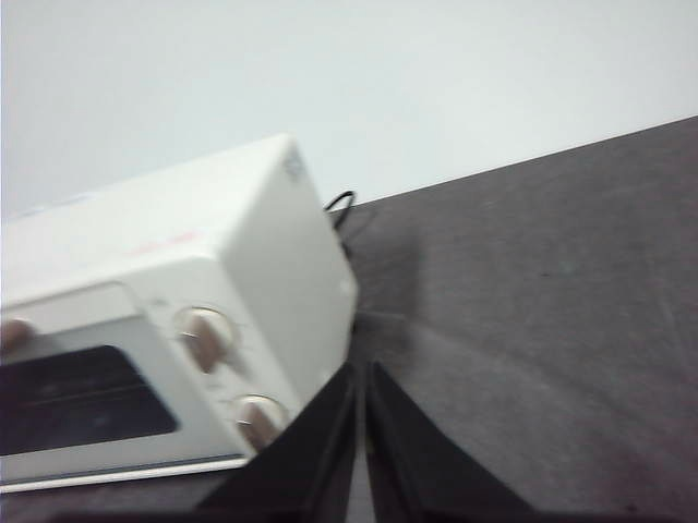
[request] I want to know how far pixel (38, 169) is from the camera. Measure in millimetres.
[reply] 777
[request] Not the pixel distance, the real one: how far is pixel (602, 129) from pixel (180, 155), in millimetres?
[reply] 611
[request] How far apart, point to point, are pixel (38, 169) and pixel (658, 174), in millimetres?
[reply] 875
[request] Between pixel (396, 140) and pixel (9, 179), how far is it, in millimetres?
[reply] 620
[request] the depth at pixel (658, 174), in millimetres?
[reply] 573
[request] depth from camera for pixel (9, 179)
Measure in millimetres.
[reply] 789
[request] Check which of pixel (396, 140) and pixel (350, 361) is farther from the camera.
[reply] pixel (396, 140)
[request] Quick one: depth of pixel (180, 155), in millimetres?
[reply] 750
